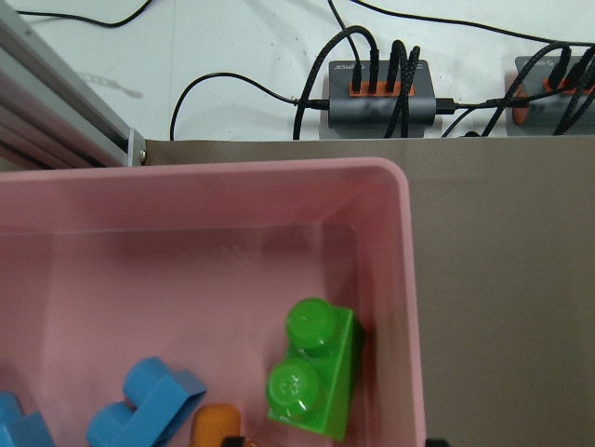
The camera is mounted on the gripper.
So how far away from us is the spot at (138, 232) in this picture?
Looking through the camera, the spot at (138, 232) is about 28.6 centimetres away.

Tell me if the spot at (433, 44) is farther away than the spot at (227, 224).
yes

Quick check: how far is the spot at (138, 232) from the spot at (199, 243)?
The distance separating the spot at (138, 232) and the spot at (199, 243) is roughly 4.2 centimetres.

